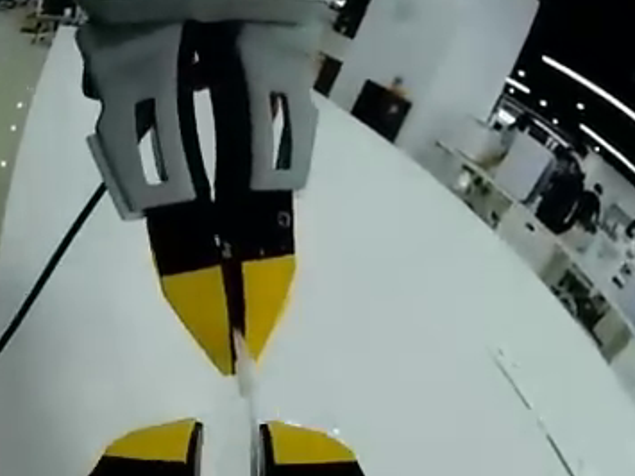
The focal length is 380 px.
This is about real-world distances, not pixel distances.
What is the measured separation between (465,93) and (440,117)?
33.0 centimetres

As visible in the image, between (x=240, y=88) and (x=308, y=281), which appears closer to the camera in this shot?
(x=240, y=88)

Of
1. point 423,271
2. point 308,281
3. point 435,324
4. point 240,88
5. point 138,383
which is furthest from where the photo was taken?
point 423,271

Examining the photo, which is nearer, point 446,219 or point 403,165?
point 446,219

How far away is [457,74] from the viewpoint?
8.563ft

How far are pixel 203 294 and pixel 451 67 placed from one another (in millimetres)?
2971

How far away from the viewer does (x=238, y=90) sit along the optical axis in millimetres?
122

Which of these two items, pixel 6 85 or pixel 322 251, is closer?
pixel 322 251

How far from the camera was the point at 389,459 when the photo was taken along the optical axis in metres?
0.280

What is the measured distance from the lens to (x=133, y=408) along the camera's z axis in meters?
0.211

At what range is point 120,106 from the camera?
0.338 feet

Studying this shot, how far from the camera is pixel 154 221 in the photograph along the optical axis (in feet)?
0.376

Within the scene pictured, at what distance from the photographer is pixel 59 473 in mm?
148

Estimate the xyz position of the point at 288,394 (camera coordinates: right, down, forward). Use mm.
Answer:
(-19, 128, 290)

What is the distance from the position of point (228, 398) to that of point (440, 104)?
2.901 metres

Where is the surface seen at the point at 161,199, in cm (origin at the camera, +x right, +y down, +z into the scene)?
(-5.0, -1.3, 11.4)

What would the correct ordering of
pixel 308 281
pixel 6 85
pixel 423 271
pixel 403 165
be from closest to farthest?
pixel 308 281 < pixel 423 271 < pixel 403 165 < pixel 6 85

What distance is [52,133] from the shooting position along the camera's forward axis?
1.390ft

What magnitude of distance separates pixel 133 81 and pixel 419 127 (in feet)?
9.496

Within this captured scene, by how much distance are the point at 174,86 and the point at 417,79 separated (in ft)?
9.556

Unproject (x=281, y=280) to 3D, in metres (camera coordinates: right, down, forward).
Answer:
(-0.013, 0.015, 0.136)

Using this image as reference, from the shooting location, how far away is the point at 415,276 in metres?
0.578

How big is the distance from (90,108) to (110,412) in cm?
55.3
